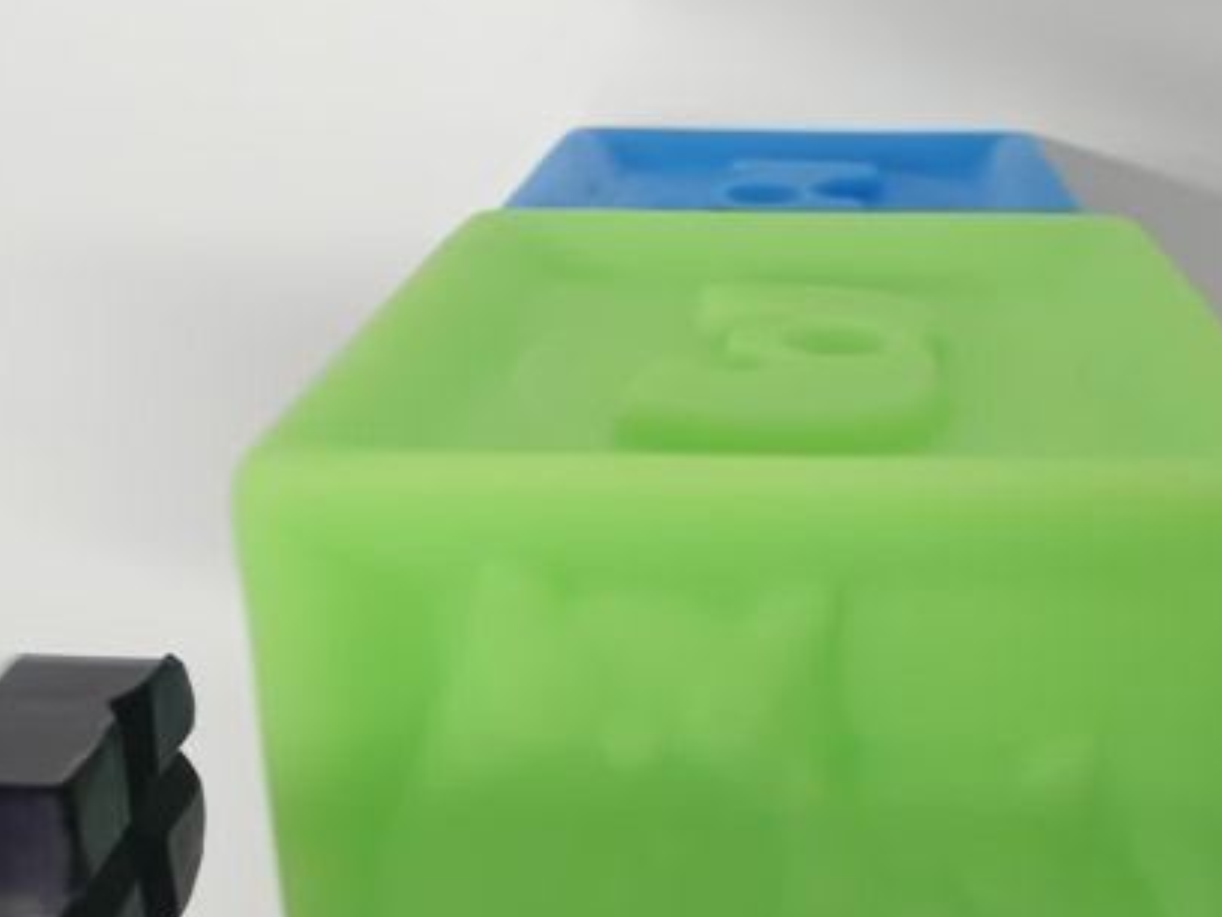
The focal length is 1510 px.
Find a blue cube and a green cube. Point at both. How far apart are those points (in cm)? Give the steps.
Blue cube: pixel (690, 169), depth ≈ 15.9 cm
Green cube: pixel (795, 618), depth ≈ 7.6 cm
Offset in the image plane ≈ 3.3 cm
Depth offset = 15.9 − 7.6 = 8.3 cm
Total distance = √(offset in the image plane² + depth offset²) = √(3.3² + 8.3²) = 8.9 cm
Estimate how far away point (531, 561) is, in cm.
7.4
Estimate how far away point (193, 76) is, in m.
0.170
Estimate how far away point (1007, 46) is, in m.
0.168
